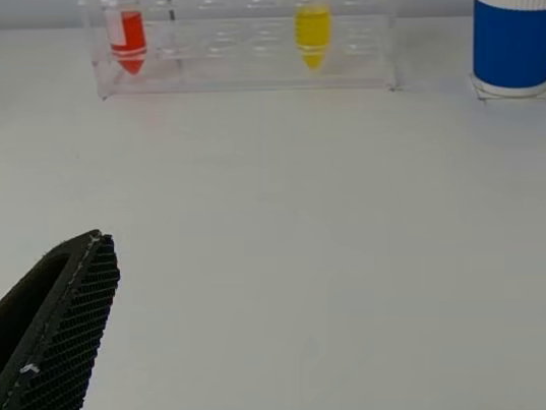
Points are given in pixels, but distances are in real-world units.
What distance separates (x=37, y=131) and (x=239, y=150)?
0.514 ft

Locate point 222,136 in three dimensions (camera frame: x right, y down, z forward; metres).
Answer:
(-0.035, -0.047, 0.477)

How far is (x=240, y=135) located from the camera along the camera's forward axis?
0.478 metres

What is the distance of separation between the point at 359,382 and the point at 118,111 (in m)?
0.327

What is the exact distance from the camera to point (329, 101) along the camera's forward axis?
1.693 ft

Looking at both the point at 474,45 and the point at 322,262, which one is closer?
the point at 322,262

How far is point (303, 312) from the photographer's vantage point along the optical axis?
31.6 cm

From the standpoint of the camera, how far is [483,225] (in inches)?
14.48

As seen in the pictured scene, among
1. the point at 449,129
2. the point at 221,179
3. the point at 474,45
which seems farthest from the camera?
the point at 474,45

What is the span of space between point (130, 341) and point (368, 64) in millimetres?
348

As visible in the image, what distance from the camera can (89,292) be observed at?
0.110 meters

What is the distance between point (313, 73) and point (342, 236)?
0.731ft

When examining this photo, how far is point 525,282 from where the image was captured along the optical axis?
32.4 cm

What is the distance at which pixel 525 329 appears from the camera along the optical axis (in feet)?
0.969

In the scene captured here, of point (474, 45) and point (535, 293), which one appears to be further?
point (474, 45)

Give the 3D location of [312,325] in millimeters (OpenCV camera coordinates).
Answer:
(19, 57, 309)

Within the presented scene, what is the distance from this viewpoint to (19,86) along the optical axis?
0.578m
